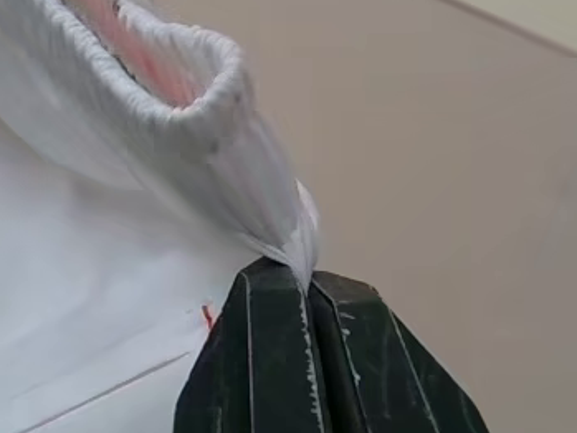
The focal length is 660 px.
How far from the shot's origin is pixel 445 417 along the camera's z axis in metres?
0.063

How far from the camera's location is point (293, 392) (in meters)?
0.063

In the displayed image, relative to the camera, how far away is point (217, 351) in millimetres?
70

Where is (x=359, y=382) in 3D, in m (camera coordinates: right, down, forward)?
(0.007, 0.016, 0.064)

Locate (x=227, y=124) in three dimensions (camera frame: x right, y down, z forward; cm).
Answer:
(-0.7, -1.0, 7.4)

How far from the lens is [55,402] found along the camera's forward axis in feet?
0.480

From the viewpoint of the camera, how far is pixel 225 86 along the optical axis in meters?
0.072

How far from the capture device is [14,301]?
0.548 ft

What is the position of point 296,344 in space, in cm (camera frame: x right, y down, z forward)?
(0.1, 1.3, 6.8)

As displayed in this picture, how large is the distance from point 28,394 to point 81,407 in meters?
0.015

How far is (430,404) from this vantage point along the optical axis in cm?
6.4

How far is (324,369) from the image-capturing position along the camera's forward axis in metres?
0.070

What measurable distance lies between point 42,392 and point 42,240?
4.5 cm

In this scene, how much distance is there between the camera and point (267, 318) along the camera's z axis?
0.232ft
